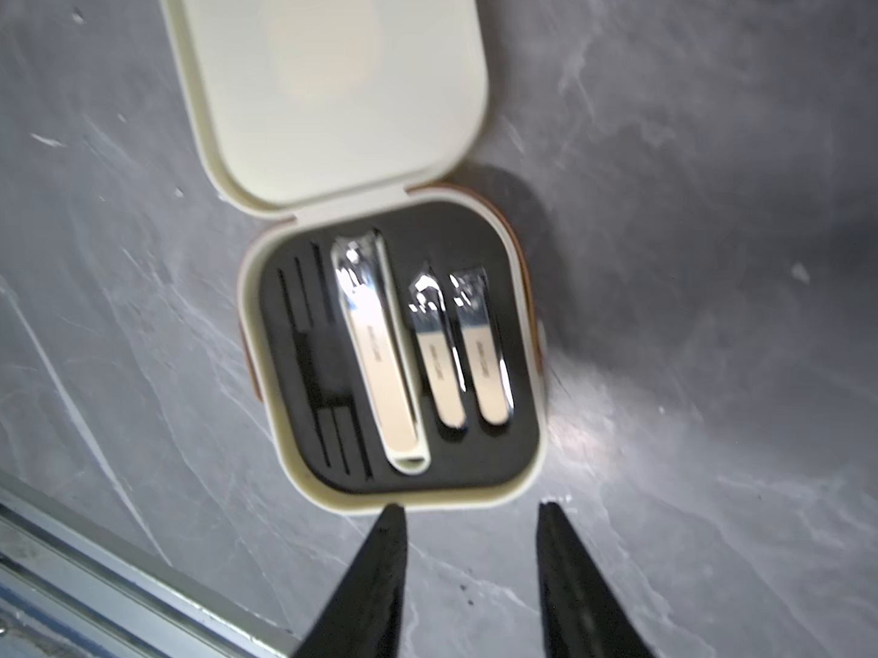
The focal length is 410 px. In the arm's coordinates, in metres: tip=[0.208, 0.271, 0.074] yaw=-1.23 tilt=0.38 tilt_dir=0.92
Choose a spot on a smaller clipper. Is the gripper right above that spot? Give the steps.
Smaller clipper: pixel (487, 367)
Going straight down, the gripper lands at: (484, 428)
Offset right in the image ~ 0.000 m
Offset up in the image ~ 0.021 m
Image right, in the arm's axes = (cos(yaw), sin(yaw)) = (cos(-1.23), sin(-1.23)) = (0.334, -0.942)
Image up, in the arm's axes = (-sin(yaw), cos(yaw)) = (0.942, 0.334)
Move = offset right * image right + offset up * image up = 0.000 * (0.334, -0.942) + 0.021 * (0.942, 0.334) = (0.020, 0.007) m
New position = tip + move = (0.208, 0.271) + (0.020, 0.007) = (0.228, 0.278) m
Length of the move = sqrt(0.020**2 + 0.007**2) = 0.021 m
Lined up (within 0.02 m)? 0.021 >= 0.02, so no
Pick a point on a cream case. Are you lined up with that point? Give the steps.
Cream case: pixel (326, 38)
Going straight down, the gripper lands at: (484, 428)
Offset right in the image ~ -0.061 m
Offset up in the image ~ 0.127 m
Image right, in the arm's axes = (cos(yaw), sin(yaw)) = (cos(-1.23), sin(-1.23)) = (0.334, -0.942)
Image up, in the arm's axes = (-sin(yaw), cos(yaw)) = (0.942, 0.334)
Move = offset right * image right + offset up * image up = -0.061 * (0.334, -0.942) + 0.127 * (0.942, 0.334) = (0.099, 0.100) m
New position = tip + move = (0.208, 0.271) + (0.099, 0.100) = (0.307, 0.371) m
Length of the move = sqrt(0.099**2 + 0.100**2) = 0.141 m
Lined up (within 0.02 m)? 0.141 >= 0.02, so no
